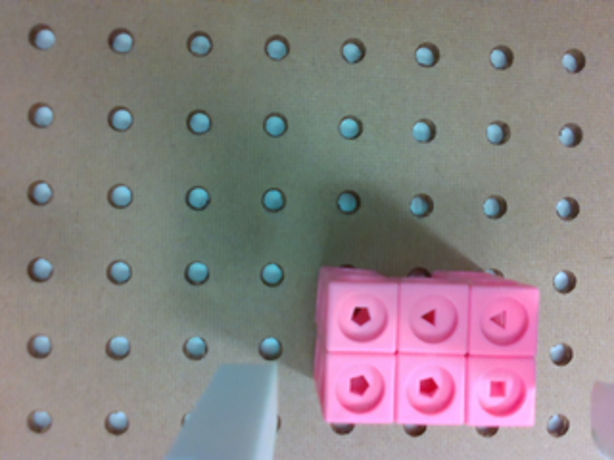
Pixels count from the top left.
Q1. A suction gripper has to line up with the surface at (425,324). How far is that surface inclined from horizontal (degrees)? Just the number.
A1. 7

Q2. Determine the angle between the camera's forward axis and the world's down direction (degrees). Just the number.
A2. 4

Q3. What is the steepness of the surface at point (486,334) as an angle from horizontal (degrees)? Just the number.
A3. 18

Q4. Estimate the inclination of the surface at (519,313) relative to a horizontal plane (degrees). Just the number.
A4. 19

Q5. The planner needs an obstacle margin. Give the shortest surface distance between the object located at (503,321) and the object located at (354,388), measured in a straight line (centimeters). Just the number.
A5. 2.1

